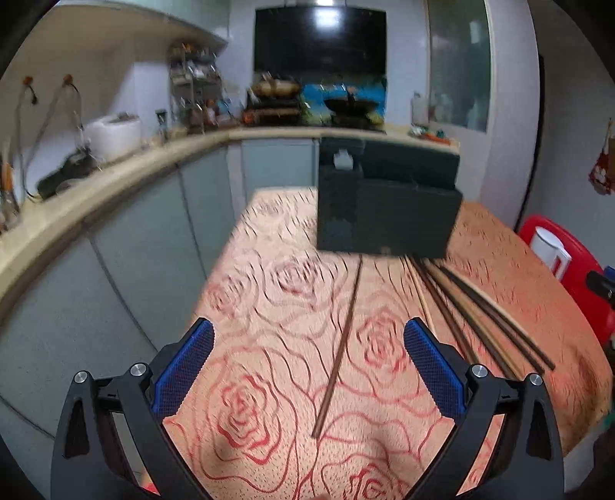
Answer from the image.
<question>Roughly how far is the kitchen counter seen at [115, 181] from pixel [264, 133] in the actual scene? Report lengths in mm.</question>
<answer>782 mm.</answer>
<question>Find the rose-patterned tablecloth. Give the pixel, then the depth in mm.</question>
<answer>[269, 346], 218 mm</answer>
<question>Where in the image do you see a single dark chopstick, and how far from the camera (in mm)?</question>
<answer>[340, 350], 215 mm</answer>
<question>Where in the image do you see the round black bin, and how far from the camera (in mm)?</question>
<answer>Can't see any round black bin.</answer>
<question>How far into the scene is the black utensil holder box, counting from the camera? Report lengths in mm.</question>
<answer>298 mm.</answer>
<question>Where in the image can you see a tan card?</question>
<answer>Not found.</answer>
